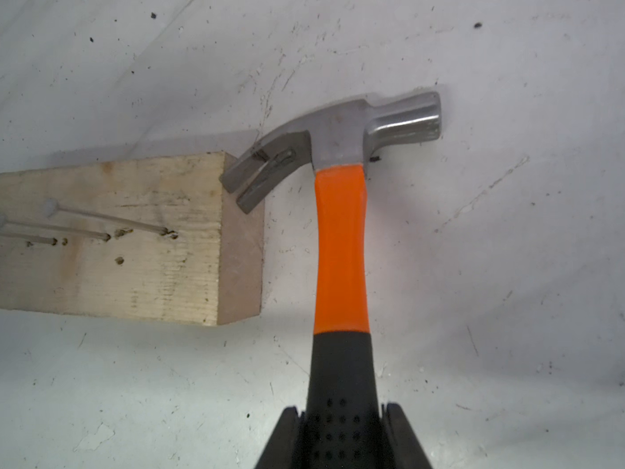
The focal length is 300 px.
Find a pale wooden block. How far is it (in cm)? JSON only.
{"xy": [103, 276], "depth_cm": 16.3}
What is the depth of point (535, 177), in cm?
14.4
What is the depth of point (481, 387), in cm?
14.5
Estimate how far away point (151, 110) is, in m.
0.211
